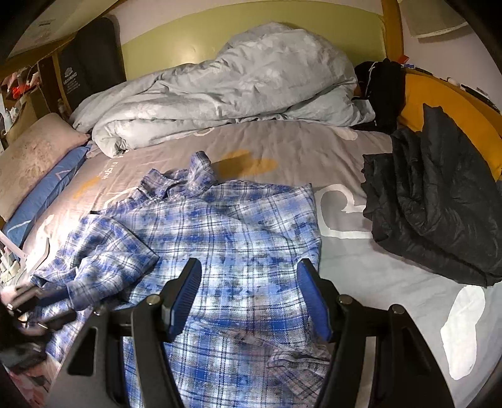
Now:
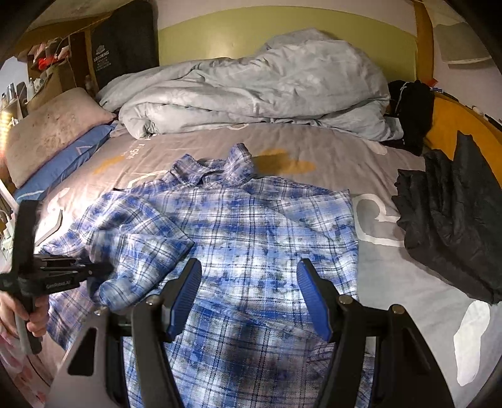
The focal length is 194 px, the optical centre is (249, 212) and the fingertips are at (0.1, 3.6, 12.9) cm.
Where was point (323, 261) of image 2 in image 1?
[280, 264]
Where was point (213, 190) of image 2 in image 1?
[175, 203]
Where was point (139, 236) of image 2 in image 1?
[111, 253]
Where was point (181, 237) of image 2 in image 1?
[147, 253]
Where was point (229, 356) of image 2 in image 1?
[193, 363]
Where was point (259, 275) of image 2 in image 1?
[216, 284]
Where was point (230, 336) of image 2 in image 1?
[191, 344]
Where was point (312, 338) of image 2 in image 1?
[266, 345]
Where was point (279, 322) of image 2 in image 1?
[232, 330]
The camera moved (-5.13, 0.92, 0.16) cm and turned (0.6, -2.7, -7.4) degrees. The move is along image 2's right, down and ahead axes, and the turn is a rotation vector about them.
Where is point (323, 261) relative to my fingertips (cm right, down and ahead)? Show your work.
In image 1: (280, 264)
Lens distortion: too large to triangulate
Depth by eye ~ 21.9 cm
Right of the camera ~ 9.1 cm
Down from the camera ~ 6.1 cm
Offset = (right, down, depth) - fingertips = (9.1, 6.1, 21.9) - (0.1, 3.6, 12.9) = (9.0, 2.5, 9.0) cm
Between the fingers? no
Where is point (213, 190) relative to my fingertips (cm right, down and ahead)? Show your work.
In image 1: (175, 203)
Lens distortion: too large to triangulate
Depth by eye ~ 33.0 cm
Right of the camera = (x - centre x) * depth / focal length = (213 - 249) * 33.0 / 194 = -6.1 cm
Down from the camera = (y - centre y) * depth / focal length = (190 - 212) * 33.0 / 194 = -3.7 cm
Offset = (right, down, depth) - fingertips = (-6.1, -3.7, 33.0) - (0.1, 3.6, 12.9) = (-6.2, -7.3, 20.1) cm
Between the fingers? no
